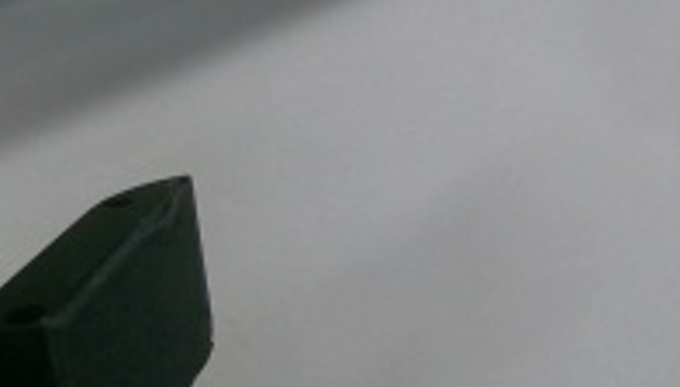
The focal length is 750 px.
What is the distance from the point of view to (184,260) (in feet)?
0.335

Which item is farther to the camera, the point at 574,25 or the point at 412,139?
the point at 574,25

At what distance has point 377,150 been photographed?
0.191 metres

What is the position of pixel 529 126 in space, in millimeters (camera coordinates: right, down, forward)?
(51, -18, 198)

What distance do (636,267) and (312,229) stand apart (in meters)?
0.081

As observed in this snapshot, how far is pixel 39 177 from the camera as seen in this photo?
17.9 centimetres

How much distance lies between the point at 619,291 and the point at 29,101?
0.149m

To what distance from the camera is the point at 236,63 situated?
0.655ft

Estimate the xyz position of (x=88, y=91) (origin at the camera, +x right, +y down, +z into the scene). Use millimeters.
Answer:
(-60, -24, 191)

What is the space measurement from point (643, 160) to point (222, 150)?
0.111 metres

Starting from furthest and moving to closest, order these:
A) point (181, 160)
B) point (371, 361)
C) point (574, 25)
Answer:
1. point (574, 25)
2. point (181, 160)
3. point (371, 361)

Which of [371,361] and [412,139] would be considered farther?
[412,139]

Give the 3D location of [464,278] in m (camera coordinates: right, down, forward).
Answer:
(0.030, 0.020, 0.175)

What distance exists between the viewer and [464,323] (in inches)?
6.67

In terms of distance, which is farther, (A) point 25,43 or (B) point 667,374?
(A) point 25,43

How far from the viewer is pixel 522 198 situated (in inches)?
7.37

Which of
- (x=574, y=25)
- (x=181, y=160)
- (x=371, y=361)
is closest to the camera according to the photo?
(x=371, y=361)

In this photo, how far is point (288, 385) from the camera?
0.523ft

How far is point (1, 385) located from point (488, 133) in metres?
0.145

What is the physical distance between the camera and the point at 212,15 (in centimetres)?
20.6

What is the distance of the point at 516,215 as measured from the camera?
0.185 meters

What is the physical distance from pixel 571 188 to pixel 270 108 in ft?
0.261

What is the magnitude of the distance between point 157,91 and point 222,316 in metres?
0.061
